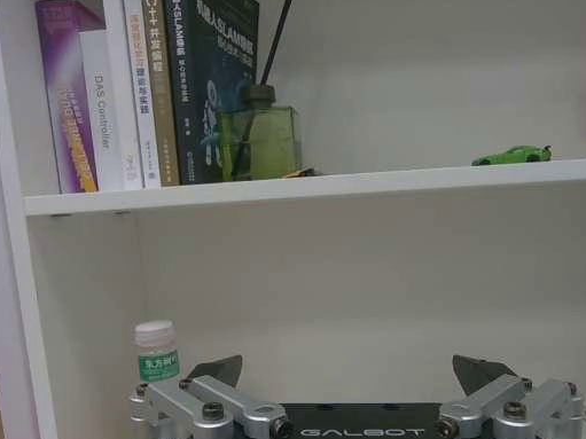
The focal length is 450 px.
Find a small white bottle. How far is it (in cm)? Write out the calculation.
Position in the image: (154, 337)
Endpoints: (138, 353), (175, 348)
Span in pixels = √((175 - 138)² + (353 - 348)²) = 37 px
Physical span ≈ 3.8 cm
Distance = focal length × physical span / span in pixels = 450 × 3.8 / 37 = 46.2 cm
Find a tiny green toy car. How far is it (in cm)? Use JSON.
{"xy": [521, 154], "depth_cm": 48.6}
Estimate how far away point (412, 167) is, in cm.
64.7
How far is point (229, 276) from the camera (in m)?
0.677
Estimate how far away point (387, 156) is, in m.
0.646
